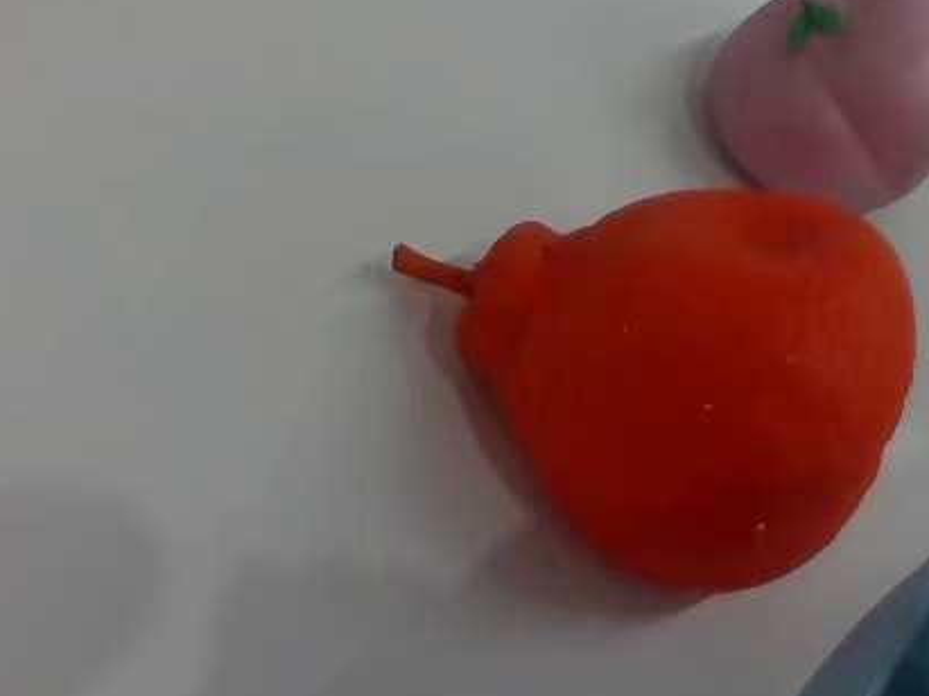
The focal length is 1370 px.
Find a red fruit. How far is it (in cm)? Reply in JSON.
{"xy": [692, 358], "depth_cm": 24.6}
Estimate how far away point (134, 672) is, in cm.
24.4
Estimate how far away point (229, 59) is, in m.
0.330
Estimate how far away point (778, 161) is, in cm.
34.7
